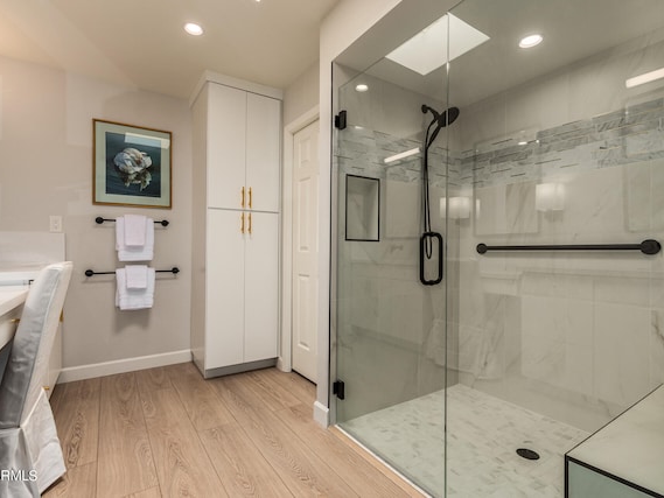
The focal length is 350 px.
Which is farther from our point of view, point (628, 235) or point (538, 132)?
point (538, 132)

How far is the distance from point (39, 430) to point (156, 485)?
0.53 m

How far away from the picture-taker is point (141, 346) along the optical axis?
2.87 meters

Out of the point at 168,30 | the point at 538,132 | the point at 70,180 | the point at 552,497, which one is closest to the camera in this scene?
the point at 552,497

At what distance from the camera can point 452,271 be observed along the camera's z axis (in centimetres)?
181

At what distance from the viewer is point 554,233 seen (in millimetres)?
1712

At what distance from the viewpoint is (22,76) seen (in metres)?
2.45

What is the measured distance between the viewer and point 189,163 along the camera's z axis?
307cm

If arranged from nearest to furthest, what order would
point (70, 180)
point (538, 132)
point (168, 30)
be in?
point (538, 132) → point (168, 30) → point (70, 180)

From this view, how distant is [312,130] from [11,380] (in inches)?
87.3

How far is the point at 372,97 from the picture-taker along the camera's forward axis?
1940 mm

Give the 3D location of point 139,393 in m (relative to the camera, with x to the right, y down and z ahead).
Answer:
(-1.32, 0.99, 2.39)

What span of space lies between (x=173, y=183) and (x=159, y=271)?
0.75 m

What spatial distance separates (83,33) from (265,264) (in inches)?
75.0

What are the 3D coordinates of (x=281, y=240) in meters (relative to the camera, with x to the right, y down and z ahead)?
(-0.43, -0.07, 2.96)

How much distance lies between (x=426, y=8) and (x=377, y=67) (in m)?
0.40

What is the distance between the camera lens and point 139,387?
249cm

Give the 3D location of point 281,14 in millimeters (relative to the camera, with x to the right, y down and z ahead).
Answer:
(-287, -1339, 1995)

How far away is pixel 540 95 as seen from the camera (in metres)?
1.74

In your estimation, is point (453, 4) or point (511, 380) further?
point (511, 380)

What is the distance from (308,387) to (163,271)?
1.54 metres

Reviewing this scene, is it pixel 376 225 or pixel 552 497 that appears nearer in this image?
pixel 552 497

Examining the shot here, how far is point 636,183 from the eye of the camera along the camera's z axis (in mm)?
1315
